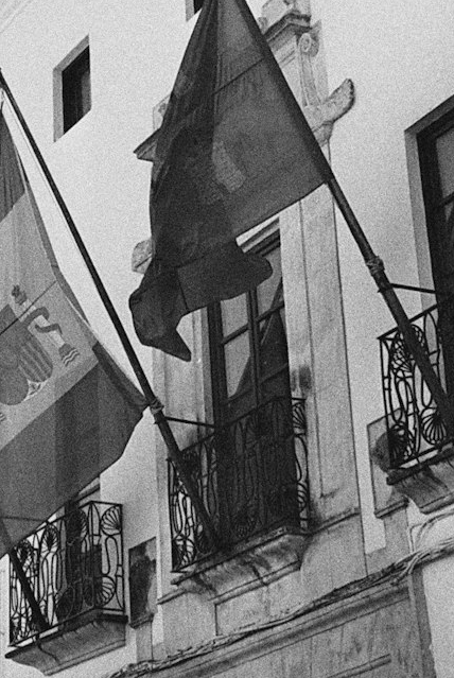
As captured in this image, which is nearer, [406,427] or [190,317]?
[406,427]

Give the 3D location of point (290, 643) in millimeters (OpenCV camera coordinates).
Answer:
(305, 1486, 9385)

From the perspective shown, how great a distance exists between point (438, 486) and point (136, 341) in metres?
3.51

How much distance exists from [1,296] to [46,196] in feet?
10.2

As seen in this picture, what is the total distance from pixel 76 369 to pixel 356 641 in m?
1.97

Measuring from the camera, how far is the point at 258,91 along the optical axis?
8.86 metres

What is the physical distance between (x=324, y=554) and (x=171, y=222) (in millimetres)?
1778

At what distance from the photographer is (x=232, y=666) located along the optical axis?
9797 millimetres

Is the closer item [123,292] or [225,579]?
[225,579]

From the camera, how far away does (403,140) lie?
912 cm

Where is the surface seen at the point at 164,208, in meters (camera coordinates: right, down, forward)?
(-0.30, -0.62, 8.93)

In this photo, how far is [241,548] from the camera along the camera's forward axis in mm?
9526

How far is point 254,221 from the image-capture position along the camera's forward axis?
340 inches

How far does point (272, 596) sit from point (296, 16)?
307cm

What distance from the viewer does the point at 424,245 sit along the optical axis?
8933 millimetres

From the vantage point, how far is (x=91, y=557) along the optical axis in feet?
36.3

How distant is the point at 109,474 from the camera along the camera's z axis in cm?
1132

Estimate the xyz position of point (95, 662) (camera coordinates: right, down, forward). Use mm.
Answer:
(-766, 1874, 11072)

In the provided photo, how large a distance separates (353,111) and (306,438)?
168cm

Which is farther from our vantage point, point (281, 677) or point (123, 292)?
point (123, 292)

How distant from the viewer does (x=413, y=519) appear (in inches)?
340
